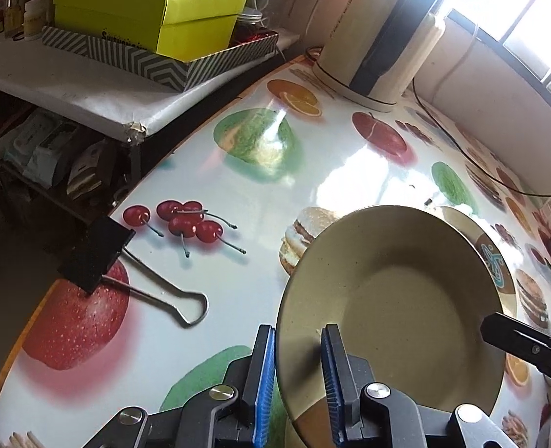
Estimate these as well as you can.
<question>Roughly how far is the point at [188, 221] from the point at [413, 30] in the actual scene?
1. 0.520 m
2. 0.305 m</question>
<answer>2. 0.305 m</answer>
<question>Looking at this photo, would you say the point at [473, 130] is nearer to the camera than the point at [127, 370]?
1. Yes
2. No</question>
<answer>2. No</answer>
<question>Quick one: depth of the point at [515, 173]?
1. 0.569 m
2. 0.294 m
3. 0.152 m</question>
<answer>1. 0.569 m</answer>
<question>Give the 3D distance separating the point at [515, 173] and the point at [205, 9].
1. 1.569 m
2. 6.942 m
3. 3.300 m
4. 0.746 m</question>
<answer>4. 0.746 m</answer>
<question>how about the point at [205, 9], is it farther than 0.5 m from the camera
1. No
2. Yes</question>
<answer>1. No</answer>
